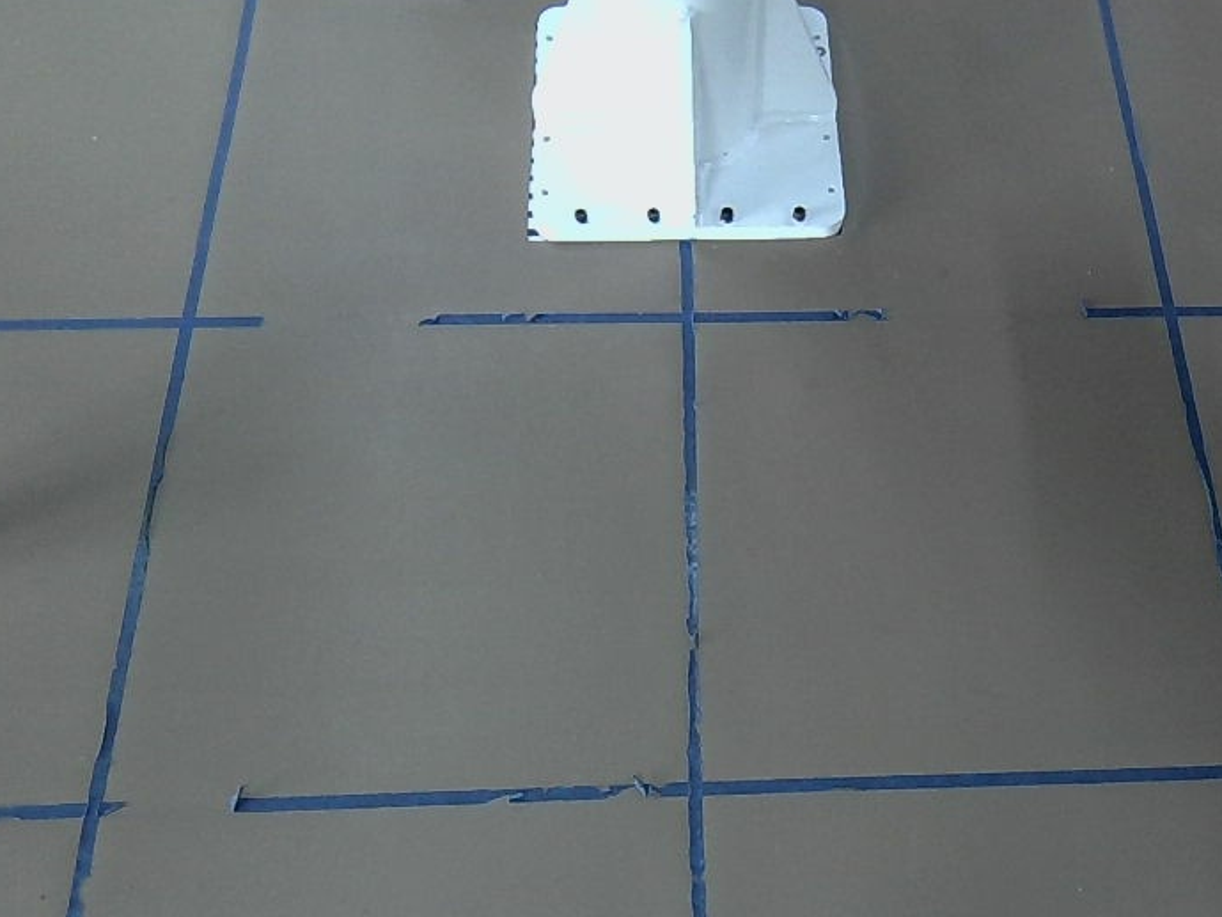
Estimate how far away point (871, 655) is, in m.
0.878
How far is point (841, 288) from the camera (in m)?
1.015
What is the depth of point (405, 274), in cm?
100.6
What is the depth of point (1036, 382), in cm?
97.9
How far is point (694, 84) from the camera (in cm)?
94.2
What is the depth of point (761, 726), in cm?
85.0
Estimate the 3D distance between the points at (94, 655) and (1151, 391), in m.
0.816
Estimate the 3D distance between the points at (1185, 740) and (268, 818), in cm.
62.9
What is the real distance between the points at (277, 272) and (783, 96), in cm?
45.0
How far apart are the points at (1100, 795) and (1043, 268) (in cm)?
45.7
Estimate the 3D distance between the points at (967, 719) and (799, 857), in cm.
15.6
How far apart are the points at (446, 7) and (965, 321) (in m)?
0.569
